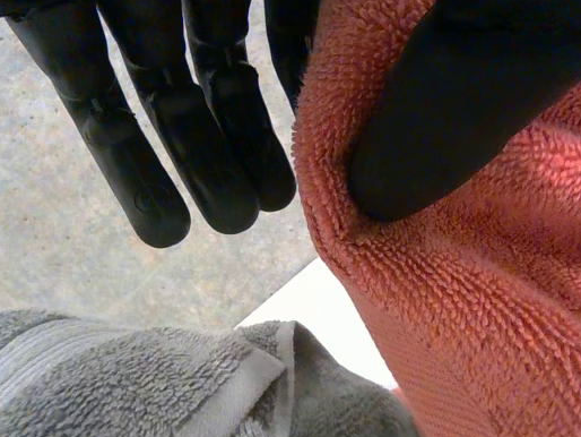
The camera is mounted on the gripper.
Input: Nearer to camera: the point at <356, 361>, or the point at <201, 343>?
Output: the point at <201, 343>
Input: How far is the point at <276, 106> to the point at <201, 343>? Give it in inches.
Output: 16.2 inches
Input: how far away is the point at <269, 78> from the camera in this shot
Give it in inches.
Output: 21.5 inches
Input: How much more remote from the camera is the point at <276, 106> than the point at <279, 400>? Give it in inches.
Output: 14.4 inches
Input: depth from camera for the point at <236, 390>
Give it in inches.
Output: 6.8 inches
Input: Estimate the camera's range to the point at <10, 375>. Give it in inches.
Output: 6.3 inches
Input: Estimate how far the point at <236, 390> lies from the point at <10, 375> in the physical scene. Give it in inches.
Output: 3.3 inches
